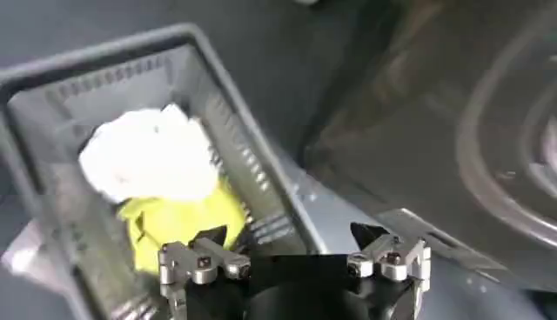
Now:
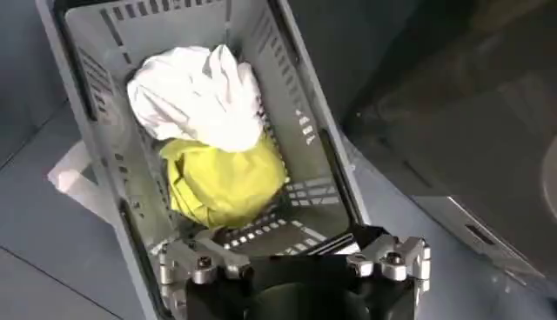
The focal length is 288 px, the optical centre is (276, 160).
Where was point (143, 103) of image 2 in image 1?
[96, 169]
